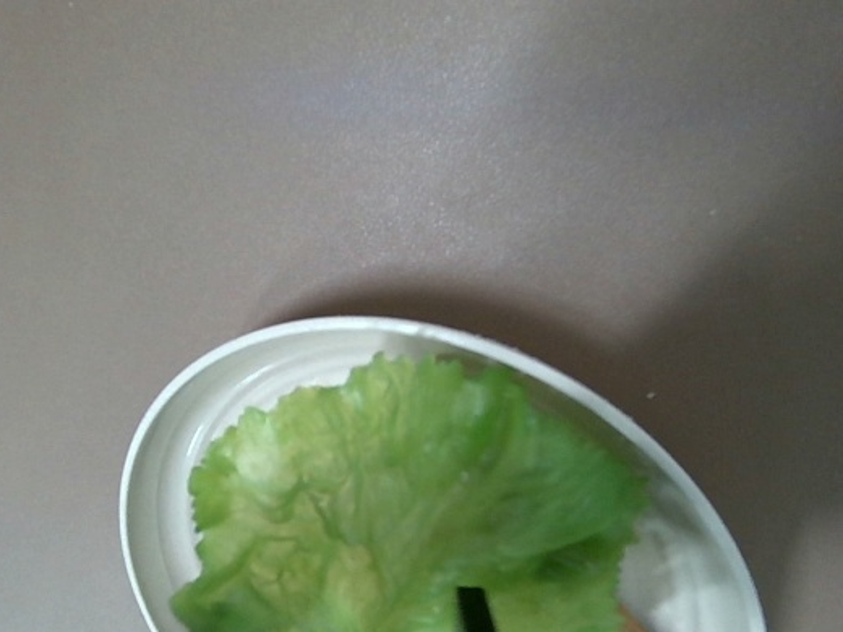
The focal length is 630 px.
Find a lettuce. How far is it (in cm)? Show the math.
Position in the image: (412, 482)
Endpoints: (175, 593), (632, 523)
Apparent span = √((632 - 175)² + (593 - 523)²) = 462 px
Real span ≈ 10.3 cm
Depth = focal length × real span / apparent span = 630 × 10.3 / 462 = 14.0 cm
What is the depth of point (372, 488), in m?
0.135
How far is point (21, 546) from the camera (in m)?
0.293
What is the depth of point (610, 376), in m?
0.164
